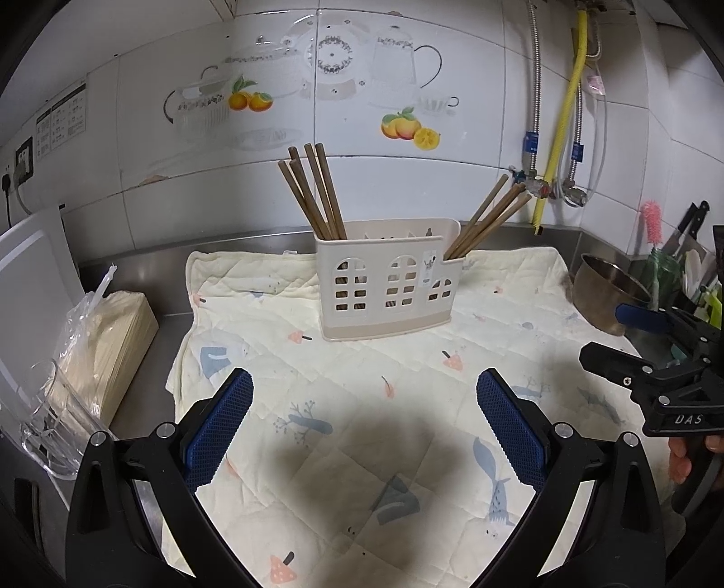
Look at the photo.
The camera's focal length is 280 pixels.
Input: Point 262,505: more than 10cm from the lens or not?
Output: yes
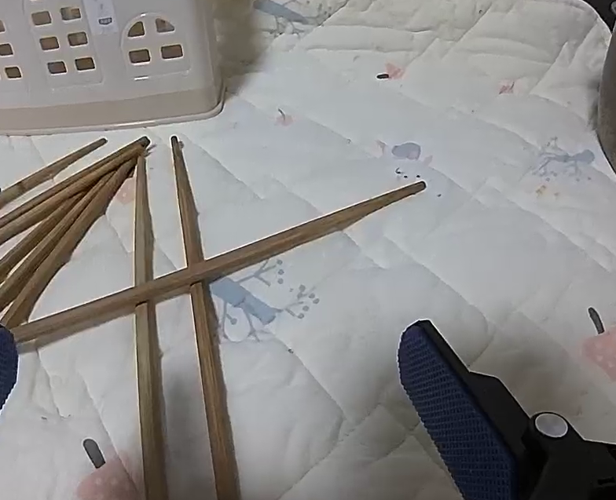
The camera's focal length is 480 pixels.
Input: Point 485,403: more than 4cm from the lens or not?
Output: yes
